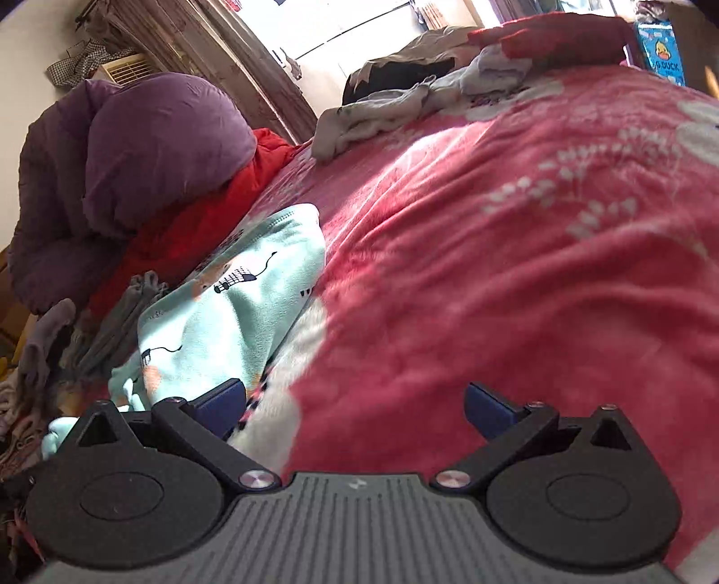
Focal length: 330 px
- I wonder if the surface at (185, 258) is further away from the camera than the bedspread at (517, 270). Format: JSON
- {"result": true}
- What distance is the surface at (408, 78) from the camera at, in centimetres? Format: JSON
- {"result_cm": 77.5}
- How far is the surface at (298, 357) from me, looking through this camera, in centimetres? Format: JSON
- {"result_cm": 25.7}
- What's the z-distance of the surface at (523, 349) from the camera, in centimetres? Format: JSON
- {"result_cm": 16.1}
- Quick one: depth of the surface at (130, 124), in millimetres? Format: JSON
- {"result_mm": 506}
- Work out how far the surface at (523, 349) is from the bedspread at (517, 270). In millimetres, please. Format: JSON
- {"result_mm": 58}
